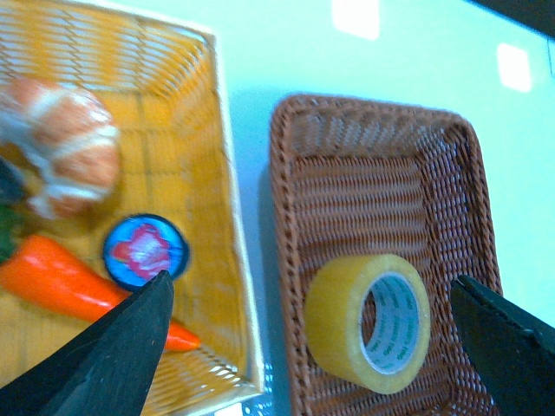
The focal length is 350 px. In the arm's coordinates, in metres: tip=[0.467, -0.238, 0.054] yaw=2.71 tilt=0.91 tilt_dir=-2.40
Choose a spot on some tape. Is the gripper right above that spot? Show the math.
Tape: pixel (368, 321)
Going straight down, the gripper lands at: (170, 302)
Error right in the image ~ 0.193 m
Error up in the image ~ -0.012 m
Image right, in the arm's axes = (cos(yaw), sin(yaw)) = (cos(2.71), sin(2.71)) = (-0.908, 0.418)
Image up, in the arm's axes = (-sin(yaw), cos(yaw)) = (-0.418, -0.908)
Move = error right * image right + error up * image up = 0.193 * (-0.908, 0.418) + (-0.012) * (-0.418, -0.908) = (-0.170, 0.092) m
New position = tip + move = (0.467, -0.238) + (-0.170, 0.092) = (0.297, -0.146) m
Distance to move = sqrt((-0.170)**2 + 0.092**2) = 0.193 m
Lined up (within 0.02 m)? 0.193 >= 0.02, so no
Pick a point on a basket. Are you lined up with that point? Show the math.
Basket: pixel (373, 113)
Going straight down, the gripper lands at: (170, 302)
Error right in the image ~ 0.153 m
Error up in the image ~ 0.175 m
Image right, in the arm's axes = (cos(yaw), sin(yaw)) = (cos(2.71), sin(2.71)) = (-0.908, 0.418)
Image up, in the arm's axes = (-sin(yaw), cos(yaw)) = (-0.418, -0.908)
Move = error right * image right + error up * image up = 0.153 * (-0.908, 0.418) + 0.175 * (-0.418, -0.908) = (-0.212, -0.095) m
New position = tip + move = (0.467, -0.238) + (-0.212, -0.095) = (0.255, -0.333) m
Distance to move = sqrt((-0.212)**2 + (-0.095)**2) = 0.232 m
Lined up (within 0.02 m)? 0.232 >= 0.02, so no
